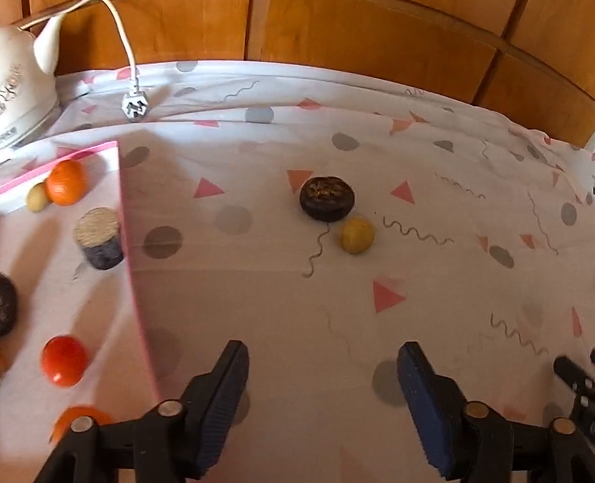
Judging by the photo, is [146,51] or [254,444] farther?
[146,51]

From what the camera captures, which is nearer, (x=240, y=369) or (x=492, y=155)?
(x=240, y=369)

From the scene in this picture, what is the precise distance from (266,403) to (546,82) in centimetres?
67.0

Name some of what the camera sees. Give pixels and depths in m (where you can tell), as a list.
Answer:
- small yellow fruit (358, 235): 0.231 m
- pink-rimmed tray (104, 304): 0.176 m
- red tomato (63, 361): 0.129 m
- dark brown round fruit (326, 198): 0.247 m
- white electric kettle (2, 97)

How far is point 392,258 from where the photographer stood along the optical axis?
242mm

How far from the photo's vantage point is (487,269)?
25.0cm

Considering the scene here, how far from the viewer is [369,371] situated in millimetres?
178

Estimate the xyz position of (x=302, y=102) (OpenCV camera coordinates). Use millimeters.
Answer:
(4, -180, 379)

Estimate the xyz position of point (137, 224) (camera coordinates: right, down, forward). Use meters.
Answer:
(-0.124, -0.015, 0.223)

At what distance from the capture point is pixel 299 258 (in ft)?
0.75

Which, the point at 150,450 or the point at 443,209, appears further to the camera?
the point at 443,209

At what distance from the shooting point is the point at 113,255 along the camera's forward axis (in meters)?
0.19

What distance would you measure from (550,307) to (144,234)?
370mm

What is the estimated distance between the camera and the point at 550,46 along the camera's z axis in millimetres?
340

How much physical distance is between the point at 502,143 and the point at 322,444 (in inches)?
20.39

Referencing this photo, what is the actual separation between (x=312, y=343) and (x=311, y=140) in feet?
0.72

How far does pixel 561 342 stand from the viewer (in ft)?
0.67

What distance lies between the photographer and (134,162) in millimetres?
268
